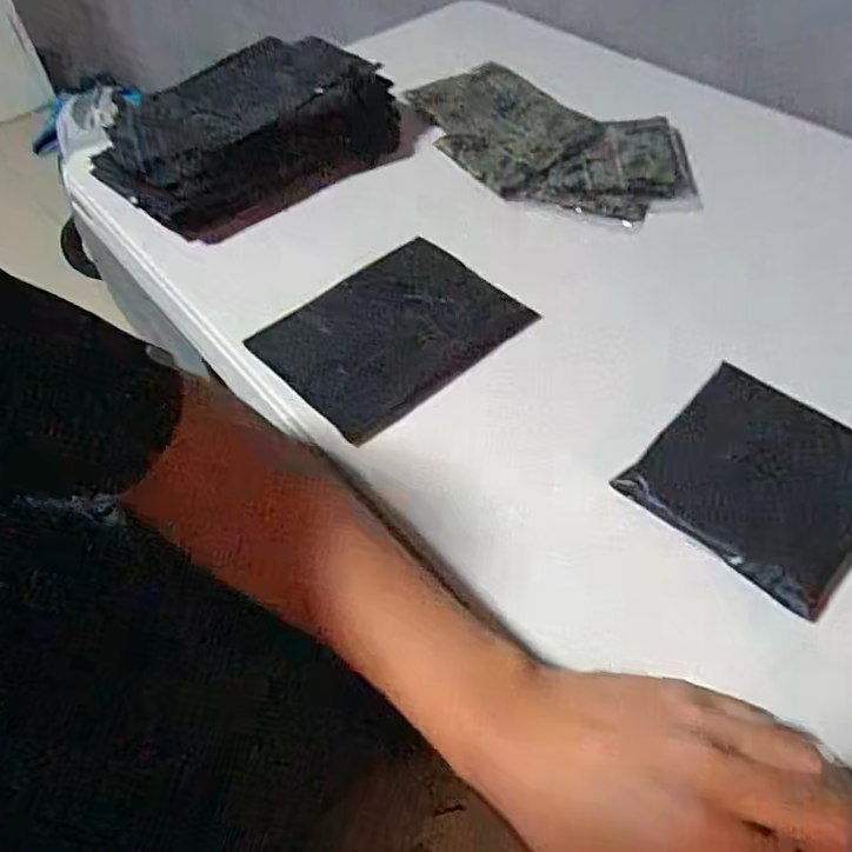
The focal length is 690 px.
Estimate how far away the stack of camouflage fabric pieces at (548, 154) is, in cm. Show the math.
Endpoints: (403, 100), (697, 193)
True span ≈ 30.6 cm
Span in the image = √((697 - 403)² + (193 - 100)²) = 308 px
Distance = focal length · true span / span in the image = 690 · 30.6 / 308 = 68.6 cm
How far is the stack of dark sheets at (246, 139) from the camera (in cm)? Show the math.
Endpoints: (119, 193), (380, 67)
True span ≈ 29.2 cm
Span in the image = √((380 - 119)² + (193 - 67)²) = 290 px
Distance = focal length · true span / span in the image = 690 · 29.2 / 290 = 69.5 cm
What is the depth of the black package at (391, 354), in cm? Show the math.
Endpoints: (246, 347), (538, 316)
True span ≈ 22.8 cm
Span in the image = √((538 - 246)² + (347 - 316)²) = 294 px
Distance = focal length · true span / span in the image = 690 · 22.8 / 294 = 53.5 cm
